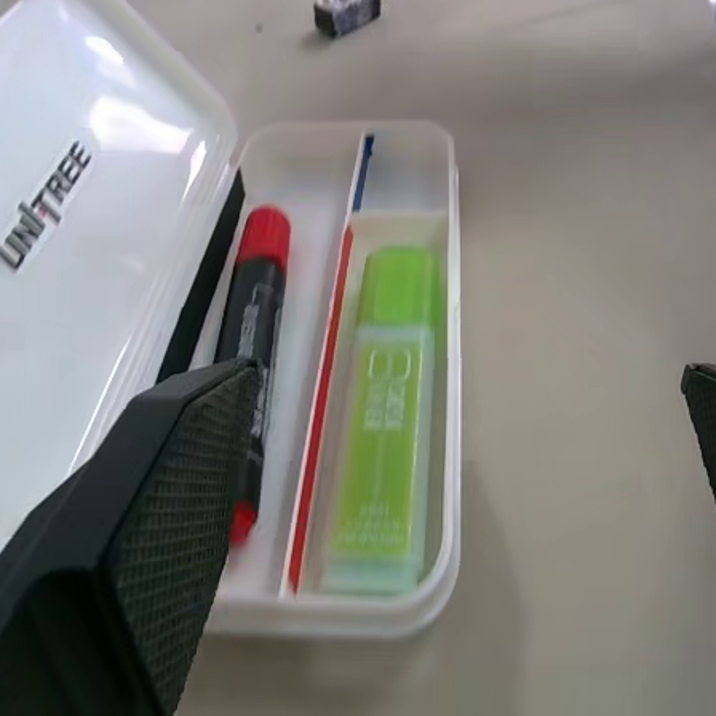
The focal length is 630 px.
Prompt: If this photo were cropped to just its right half, would most of the marker at 250,328 survive the crop?
A: no
B: yes
Response: A

Prompt: Sweeping your eyes across from the right edge, would the marker at 250,328 be seen after or before the midpoint?
A: before
B: after
Response: B

